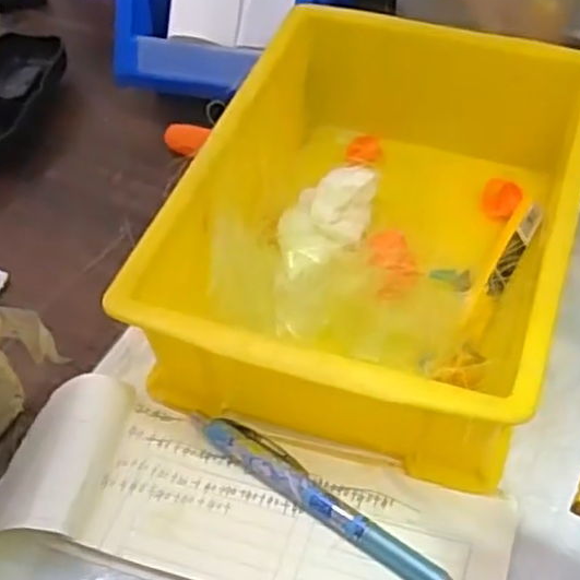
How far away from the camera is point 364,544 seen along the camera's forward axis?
310 mm

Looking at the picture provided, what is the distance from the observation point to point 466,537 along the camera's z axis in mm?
315

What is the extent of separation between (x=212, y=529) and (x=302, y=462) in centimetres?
4.9

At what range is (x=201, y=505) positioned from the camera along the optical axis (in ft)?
1.093

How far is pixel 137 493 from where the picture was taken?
335 mm

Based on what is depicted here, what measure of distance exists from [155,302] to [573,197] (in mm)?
191

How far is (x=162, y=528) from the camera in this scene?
0.325 m

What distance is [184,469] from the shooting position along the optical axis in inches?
13.53

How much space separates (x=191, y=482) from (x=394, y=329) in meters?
0.121

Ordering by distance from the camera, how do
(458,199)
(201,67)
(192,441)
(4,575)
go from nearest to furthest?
(4,575)
(192,441)
(458,199)
(201,67)

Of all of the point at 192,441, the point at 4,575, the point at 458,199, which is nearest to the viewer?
the point at 4,575

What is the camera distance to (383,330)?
14.79 inches

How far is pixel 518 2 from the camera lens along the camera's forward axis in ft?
1.499

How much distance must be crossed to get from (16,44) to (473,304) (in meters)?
0.369

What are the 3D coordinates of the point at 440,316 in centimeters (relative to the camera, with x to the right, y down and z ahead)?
(7.4, 1.4, 37.6)

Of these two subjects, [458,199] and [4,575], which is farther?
[458,199]

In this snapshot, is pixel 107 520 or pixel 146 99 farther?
pixel 146 99

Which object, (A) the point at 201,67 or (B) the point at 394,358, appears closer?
(B) the point at 394,358

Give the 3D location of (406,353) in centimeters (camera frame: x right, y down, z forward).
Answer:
(5.8, 3.2, 37.7)

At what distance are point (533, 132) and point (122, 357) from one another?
26.4 centimetres

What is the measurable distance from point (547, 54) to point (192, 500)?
0.994 ft

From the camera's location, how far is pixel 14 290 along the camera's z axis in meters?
0.427

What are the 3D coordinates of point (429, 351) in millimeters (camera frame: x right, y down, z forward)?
(69, 31, 376)
